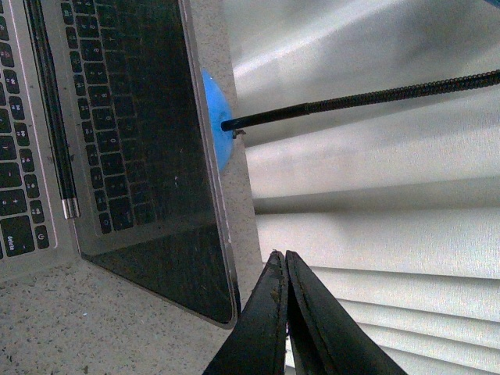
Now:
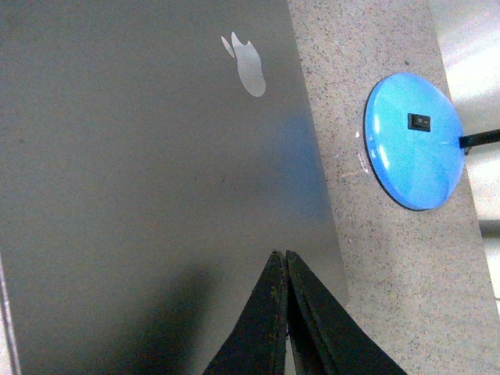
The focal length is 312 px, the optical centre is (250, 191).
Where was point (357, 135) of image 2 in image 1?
hidden
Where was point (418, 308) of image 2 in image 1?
hidden
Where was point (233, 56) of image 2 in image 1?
out of view
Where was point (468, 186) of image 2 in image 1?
[245, 168]
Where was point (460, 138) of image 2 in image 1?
[225, 122]
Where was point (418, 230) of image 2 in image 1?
hidden
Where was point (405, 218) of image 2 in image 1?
hidden
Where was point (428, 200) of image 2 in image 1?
hidden
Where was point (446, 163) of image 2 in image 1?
hidden
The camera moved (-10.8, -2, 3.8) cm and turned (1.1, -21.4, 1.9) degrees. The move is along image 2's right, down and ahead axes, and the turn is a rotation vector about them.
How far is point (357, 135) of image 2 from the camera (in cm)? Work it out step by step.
Same point in image 1: hidden, so can't triangulate
Depth by eye ~ 28.0 cm
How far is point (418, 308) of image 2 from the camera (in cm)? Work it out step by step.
Same point in image 1: hidden, so can't triangulate
Depth by eye ~ 28.9 cm
